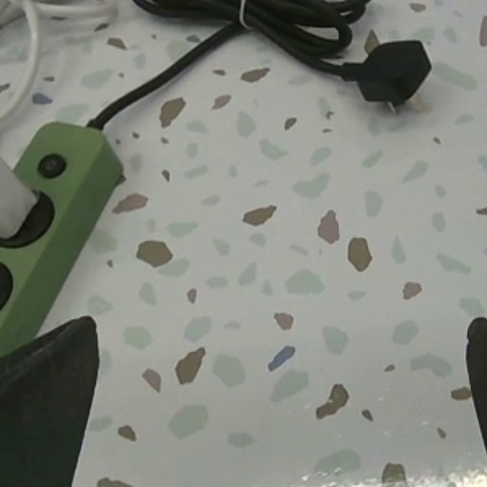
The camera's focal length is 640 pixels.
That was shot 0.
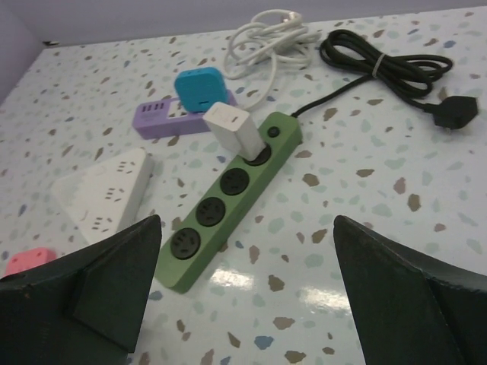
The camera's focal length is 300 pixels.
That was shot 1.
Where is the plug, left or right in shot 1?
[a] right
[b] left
a

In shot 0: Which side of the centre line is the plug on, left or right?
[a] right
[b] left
a

